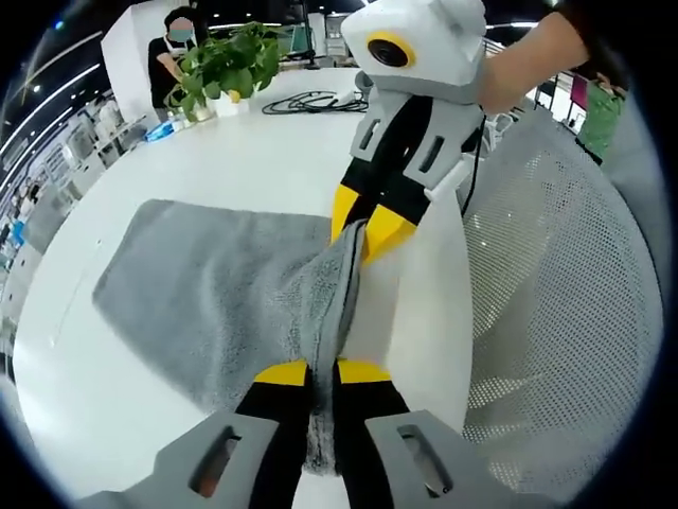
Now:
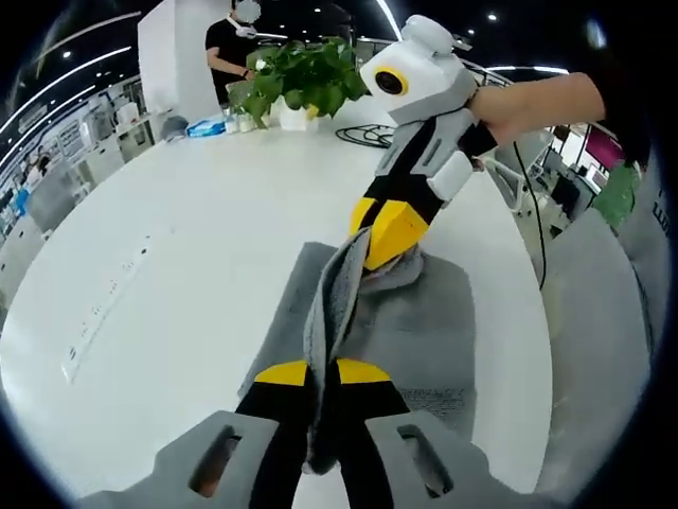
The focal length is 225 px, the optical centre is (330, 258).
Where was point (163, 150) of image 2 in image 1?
[127, 159]
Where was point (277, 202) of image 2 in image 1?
[182, 182]
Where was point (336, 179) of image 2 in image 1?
[236, 151]
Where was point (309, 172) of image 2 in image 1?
[218, 150]
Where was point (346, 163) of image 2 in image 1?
[254, 134]
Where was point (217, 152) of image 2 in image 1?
[162, 151]
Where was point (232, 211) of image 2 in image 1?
[153, 197]
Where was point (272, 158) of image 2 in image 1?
[197, 146]
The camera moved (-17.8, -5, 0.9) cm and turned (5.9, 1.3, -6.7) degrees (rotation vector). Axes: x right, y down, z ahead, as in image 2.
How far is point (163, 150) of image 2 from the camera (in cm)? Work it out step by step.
Same point in image 1: (127, 159)
Lens distortion: too large to triangulate
Estimated depth ≈ 54.9 cm
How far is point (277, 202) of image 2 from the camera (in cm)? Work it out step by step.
Same point in image 1: (182, 182)
Lens distortion: too large to triangulate
Estimated depth ≈ 32.6 cm
